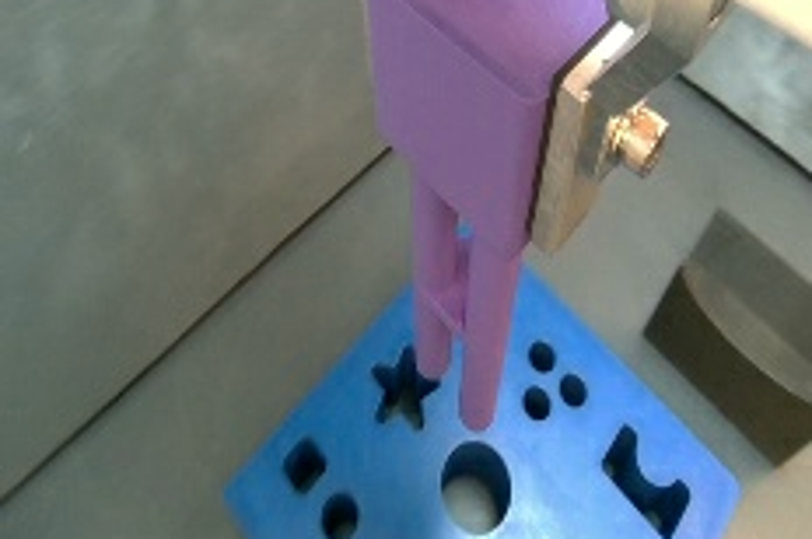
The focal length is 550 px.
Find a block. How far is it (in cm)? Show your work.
Position in the image: (754, 330)
Edges: (705, 397), (805, 280)
Span in the image = √((805 − 705)² + (397 − 280)²) = 154 px
Physical span ≈ 12.0 cm
Distance = focal length × physical span ÷ span in the image = 550 × 12.0 ÷ 154 = 42.9 cm
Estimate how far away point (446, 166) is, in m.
0.153
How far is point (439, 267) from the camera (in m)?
0.204
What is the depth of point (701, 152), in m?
0.541
